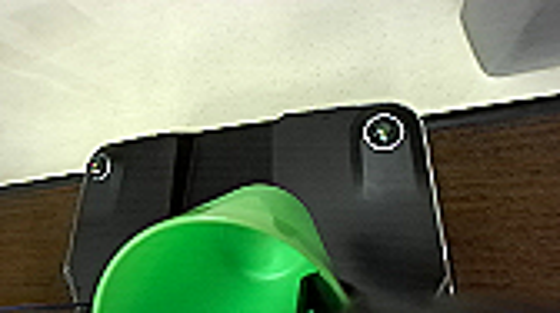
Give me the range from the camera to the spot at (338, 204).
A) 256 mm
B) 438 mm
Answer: B)
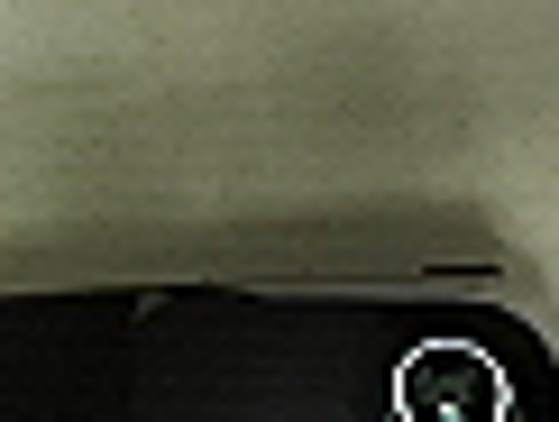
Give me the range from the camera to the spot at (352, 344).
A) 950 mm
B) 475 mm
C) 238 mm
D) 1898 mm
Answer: B)
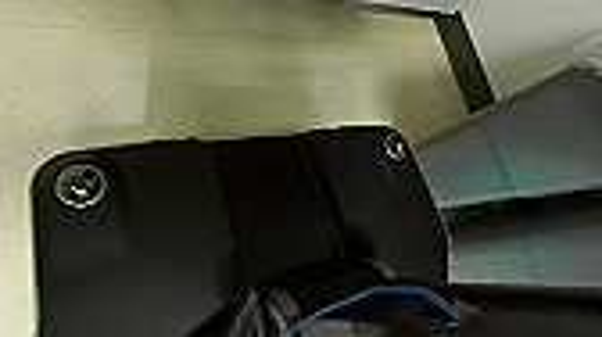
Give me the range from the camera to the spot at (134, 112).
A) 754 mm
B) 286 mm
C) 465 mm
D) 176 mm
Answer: A)
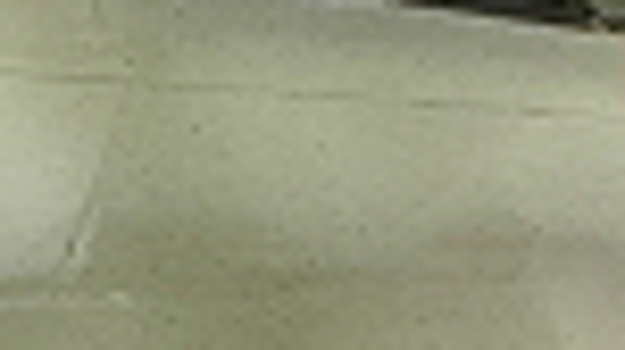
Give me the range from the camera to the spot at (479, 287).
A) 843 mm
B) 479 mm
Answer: A)
